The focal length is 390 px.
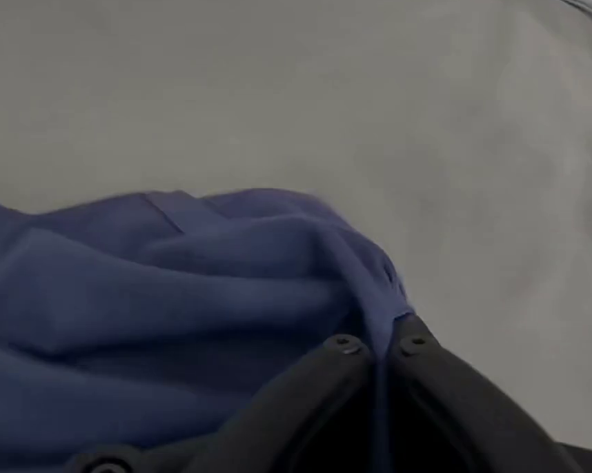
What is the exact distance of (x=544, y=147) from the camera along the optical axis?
235 mm

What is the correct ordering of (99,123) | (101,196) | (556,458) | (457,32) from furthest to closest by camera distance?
(457,32) > (99,123) > (101,196) > (556,458)

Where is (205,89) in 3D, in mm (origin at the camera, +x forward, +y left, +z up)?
(263, 68, 100)

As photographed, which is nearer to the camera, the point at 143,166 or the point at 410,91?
the point at 143,166

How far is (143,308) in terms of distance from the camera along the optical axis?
0.141 m

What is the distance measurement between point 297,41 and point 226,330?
256 mm

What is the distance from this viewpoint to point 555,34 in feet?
1.107

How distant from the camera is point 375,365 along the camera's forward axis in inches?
3.81

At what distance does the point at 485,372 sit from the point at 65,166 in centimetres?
25.4

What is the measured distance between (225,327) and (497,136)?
218mm

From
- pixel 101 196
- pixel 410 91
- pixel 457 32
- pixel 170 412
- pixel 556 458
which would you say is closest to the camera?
pixel 556 458

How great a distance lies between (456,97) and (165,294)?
0.800 feet

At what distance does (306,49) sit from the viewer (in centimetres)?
29.6

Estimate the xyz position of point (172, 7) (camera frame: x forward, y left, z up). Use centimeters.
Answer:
(34.0, 13.6, 21.8)

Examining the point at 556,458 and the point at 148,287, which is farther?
the point at 148,287

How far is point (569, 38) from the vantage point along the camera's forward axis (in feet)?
1.098

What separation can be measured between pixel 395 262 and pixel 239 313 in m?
0.085

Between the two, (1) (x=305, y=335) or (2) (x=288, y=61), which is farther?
(2) (x=288, y=61)

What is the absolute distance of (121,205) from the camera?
0.177 meters

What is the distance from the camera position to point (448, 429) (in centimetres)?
6.8

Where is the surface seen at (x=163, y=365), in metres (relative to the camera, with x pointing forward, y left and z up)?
(0.144, 0.051, -0.050)

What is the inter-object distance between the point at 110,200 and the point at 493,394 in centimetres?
17.6

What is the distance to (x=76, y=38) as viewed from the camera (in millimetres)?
310
